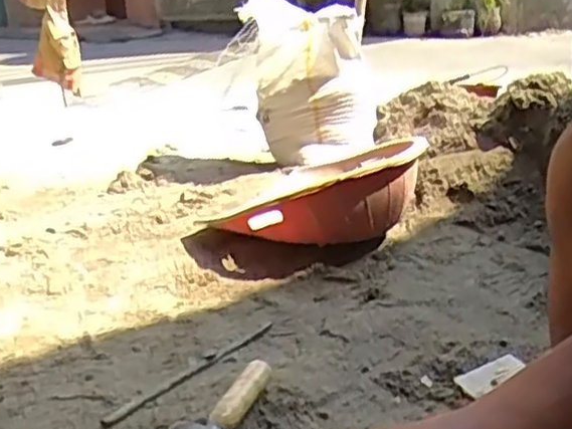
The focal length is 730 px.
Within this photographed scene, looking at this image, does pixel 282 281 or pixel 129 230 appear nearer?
pixel 282 281

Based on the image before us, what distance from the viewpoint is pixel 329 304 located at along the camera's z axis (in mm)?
1169

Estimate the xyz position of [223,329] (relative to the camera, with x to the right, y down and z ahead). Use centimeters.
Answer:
(-9.3, 17.2, 110.2)

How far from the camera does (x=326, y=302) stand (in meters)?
1.180

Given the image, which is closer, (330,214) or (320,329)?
(320,329)

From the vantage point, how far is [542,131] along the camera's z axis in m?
1.429

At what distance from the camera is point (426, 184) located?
1469 millimetres

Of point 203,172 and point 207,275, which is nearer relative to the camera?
point 207,275

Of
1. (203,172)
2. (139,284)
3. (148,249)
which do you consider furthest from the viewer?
(203,172)

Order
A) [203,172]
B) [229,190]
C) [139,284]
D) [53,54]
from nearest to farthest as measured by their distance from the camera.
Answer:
[139,284], [229,190], [203,172], [53,54]

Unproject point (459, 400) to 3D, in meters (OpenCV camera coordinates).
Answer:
(0.224, 0.239, 0.936)

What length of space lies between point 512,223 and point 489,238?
2.44 inches

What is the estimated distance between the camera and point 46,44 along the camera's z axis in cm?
273.6

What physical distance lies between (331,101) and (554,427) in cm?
132.7

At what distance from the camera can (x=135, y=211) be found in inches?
62.07

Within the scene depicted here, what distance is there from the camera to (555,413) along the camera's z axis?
1.141ft

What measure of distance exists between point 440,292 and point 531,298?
14.3 centimetres

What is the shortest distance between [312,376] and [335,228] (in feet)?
1.289

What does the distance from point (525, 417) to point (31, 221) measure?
1384 mm

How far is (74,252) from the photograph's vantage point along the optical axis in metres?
1.382

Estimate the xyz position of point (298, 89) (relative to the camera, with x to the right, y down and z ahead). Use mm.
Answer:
(28, -285, 1649)

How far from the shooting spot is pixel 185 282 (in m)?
1.276

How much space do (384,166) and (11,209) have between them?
90.6 centimetres
